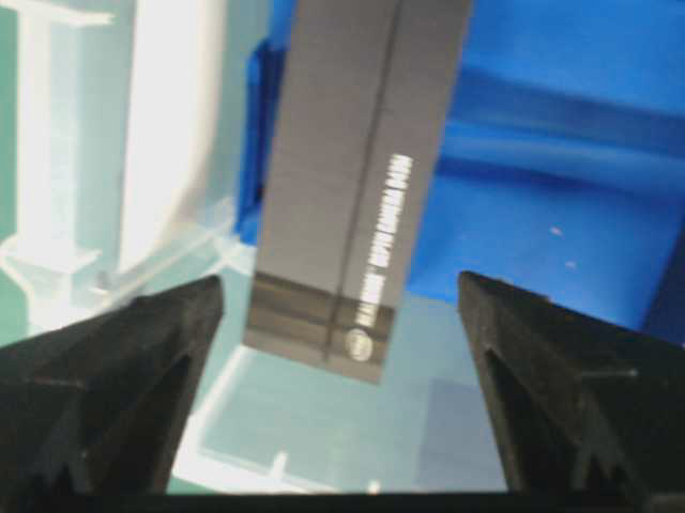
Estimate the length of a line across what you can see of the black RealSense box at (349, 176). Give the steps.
Physical span ≈ 5.1 cm
Endpoints: (271, 161), (426, 192)
Span in the image = √((426 - 271)² + (192 - 161)²) = 158 px
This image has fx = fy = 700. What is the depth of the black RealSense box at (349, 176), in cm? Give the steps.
Distance from the camera = focal length · physical span / span in the image = 700 · 5.1 / 158 = 22.6 cm
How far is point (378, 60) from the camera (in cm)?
20.9
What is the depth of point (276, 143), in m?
0.23
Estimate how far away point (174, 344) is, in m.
0.13
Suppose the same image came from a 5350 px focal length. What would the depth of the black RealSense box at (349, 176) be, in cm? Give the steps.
Distance from the camera = focal length · physical span / span in the image = 5350 · 5.1 / 158 = 172.7 cm
